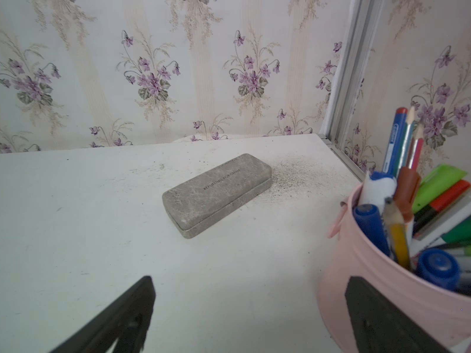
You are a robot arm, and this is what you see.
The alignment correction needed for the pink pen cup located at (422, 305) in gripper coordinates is 0.094 meters to the right and 0.020 meters down.
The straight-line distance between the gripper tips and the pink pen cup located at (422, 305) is 0.097 meters.
